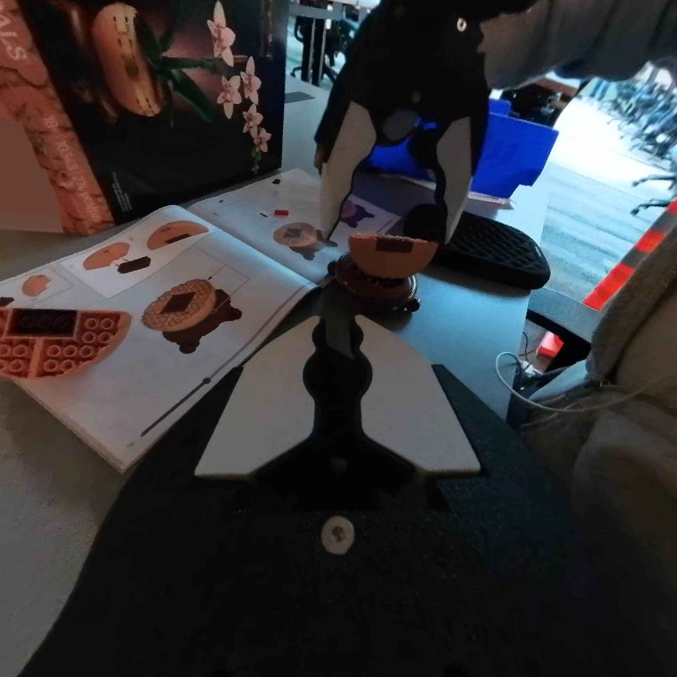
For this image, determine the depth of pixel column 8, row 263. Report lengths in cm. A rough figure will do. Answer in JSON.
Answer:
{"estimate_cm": 22}
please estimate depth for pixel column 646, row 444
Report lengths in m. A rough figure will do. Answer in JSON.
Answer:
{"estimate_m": 0.15}
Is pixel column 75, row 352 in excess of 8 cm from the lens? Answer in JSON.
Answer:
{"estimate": true}
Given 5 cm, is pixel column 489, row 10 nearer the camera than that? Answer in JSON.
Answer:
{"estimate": false}
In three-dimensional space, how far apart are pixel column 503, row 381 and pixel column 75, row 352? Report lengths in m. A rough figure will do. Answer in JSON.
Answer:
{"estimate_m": 0.30}
